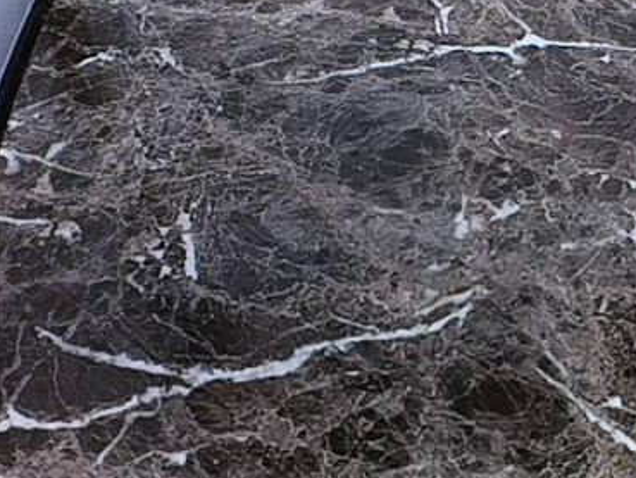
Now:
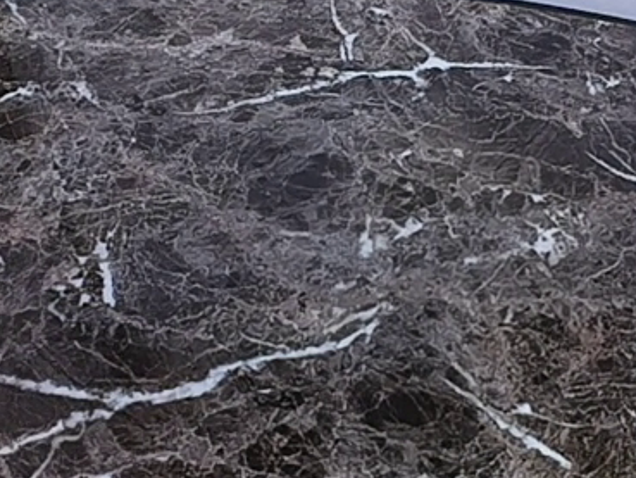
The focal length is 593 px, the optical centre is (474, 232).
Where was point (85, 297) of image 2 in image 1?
[166, 269]
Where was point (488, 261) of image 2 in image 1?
[585, 247]
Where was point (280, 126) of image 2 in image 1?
[373, 99]
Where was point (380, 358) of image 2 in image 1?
[472, 343]
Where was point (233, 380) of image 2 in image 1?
[319, 360]
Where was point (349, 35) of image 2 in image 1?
[444, 8]
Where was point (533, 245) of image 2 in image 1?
[630, 233]
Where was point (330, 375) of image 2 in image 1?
[419, 359]
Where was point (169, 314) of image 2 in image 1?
[254, 290]
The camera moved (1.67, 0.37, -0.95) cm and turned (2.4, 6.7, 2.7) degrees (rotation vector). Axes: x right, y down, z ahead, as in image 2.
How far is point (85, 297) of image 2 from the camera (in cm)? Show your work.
Match in image 1: (166, 269)
Lens distortion: too large to triangulate
Depth by eye ~ 26.0 cm
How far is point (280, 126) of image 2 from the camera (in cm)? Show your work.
Match in image 1: (373, 99)
Lens distortion: too large to triangulate
Depth by eye ~ 35.6 cm
